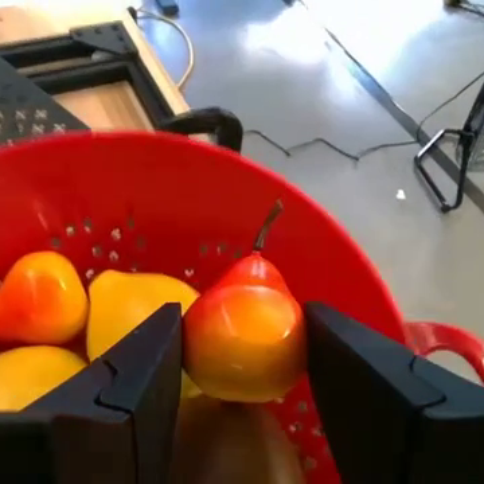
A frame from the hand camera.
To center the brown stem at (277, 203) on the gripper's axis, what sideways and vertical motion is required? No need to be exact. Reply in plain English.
The in-plane displacement from the gripper axis to the brown stem at (277, 203) amounts to 1 cm to the right and 2 cm up.

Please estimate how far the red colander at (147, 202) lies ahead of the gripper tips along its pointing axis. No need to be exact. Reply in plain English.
Only counting the approach direction, the red colander at (147, 202) is forward of the fingertip plane by 5 cm.

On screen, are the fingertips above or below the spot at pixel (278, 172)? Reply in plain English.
In the image, the fingertips are below the spot at pixel (278, 172).

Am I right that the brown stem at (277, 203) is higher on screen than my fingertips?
Yes.

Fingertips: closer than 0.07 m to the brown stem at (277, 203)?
yes

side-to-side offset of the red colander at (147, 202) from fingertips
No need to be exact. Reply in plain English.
The left/right gap between the gripper fingers and the red colander at (147, 202) measures 3 cm to the left.

